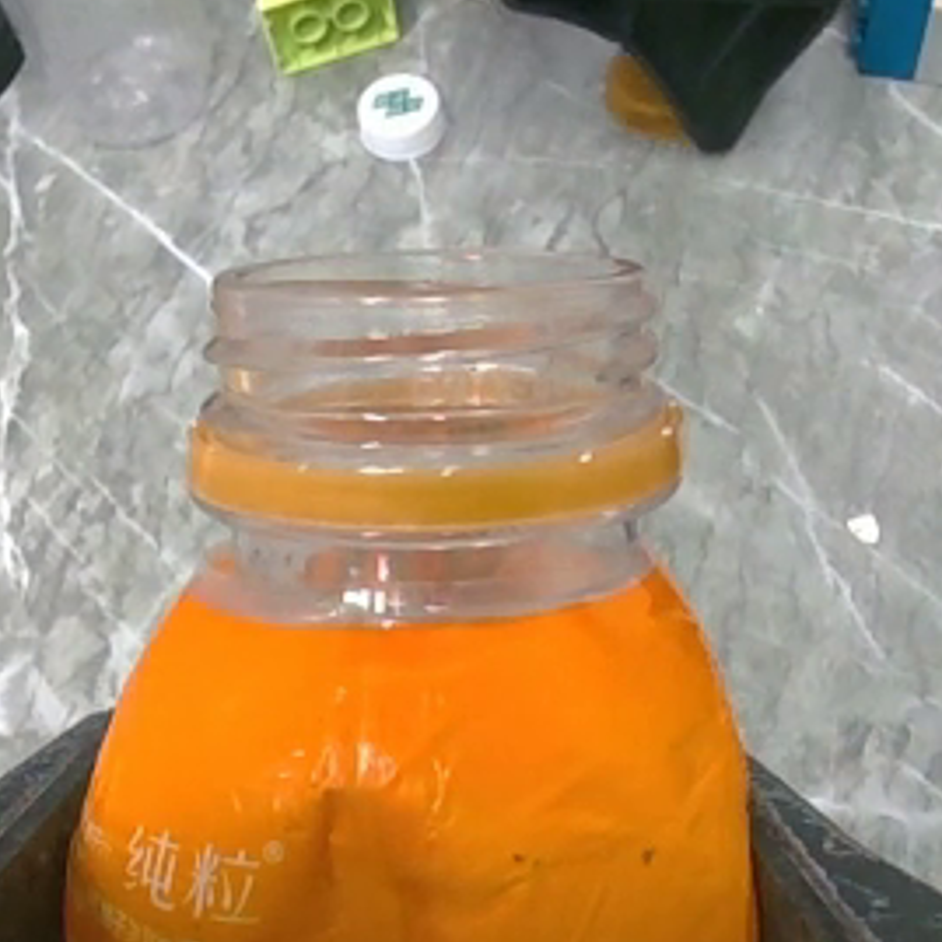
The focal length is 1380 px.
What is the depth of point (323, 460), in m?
0.098
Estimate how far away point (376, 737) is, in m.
0.096
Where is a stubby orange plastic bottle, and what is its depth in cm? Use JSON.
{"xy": [411, 936], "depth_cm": 9.7}
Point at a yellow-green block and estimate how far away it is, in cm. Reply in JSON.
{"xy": [327, 8], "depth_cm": 49.2}
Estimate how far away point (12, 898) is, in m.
0.101
